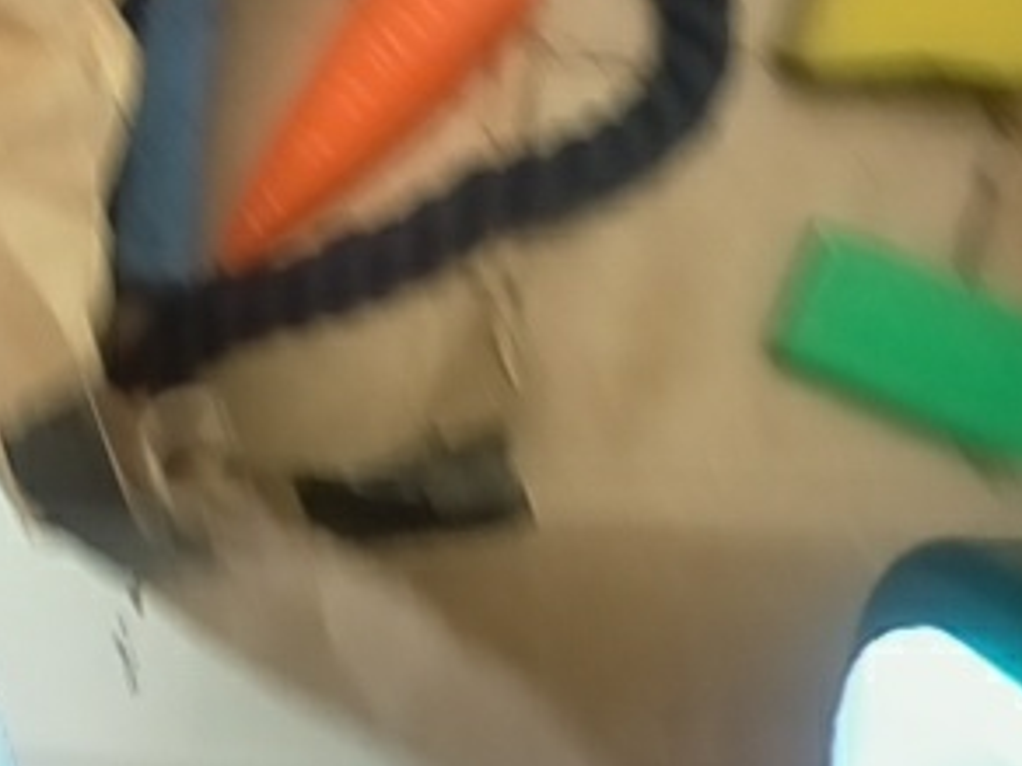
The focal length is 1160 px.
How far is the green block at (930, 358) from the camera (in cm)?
23.6
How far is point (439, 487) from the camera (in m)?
0.247
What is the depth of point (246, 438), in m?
0.256
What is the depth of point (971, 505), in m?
0.248
